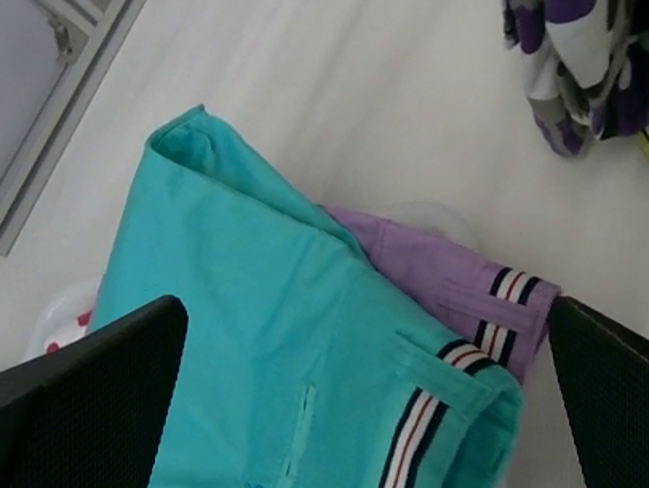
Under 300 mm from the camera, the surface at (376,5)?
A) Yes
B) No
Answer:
B
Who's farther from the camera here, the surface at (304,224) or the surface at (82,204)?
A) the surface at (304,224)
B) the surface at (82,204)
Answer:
B
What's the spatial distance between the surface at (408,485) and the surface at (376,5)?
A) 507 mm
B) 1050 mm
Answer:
A
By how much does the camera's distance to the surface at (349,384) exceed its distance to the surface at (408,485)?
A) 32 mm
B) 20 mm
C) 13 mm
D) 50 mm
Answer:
D
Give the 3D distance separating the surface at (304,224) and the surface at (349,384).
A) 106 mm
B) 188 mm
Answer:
A
